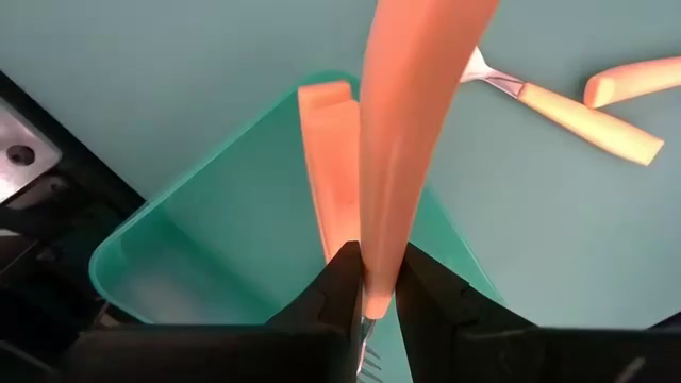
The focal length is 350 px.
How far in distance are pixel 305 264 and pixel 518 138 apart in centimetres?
16.0

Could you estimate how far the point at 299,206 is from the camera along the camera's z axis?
0.207 meters

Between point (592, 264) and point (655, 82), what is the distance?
154mm

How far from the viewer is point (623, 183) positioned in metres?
0.254

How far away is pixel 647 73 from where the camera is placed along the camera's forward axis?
19.9cm

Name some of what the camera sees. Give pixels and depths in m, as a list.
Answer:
- orange-handled fork (411, 127): 0.057 m

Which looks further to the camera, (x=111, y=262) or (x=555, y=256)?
(x=555, y=256)

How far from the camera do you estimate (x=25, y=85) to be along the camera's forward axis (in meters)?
0.154

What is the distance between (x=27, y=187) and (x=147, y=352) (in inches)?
6.47

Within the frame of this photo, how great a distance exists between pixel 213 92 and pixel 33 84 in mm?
77

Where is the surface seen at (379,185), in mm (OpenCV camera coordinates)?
(7, -2, 64)

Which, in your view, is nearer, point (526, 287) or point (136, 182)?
point (136, 182)

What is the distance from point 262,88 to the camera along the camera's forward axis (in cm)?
17.6

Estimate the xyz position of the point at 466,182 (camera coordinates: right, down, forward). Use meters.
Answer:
(0.081, -0.008, 0.227)

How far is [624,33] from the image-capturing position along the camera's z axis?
7.95 inches

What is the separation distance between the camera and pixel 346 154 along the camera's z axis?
0.409ft

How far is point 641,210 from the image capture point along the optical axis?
270 mm

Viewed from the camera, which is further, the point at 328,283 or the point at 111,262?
the point at 111,262
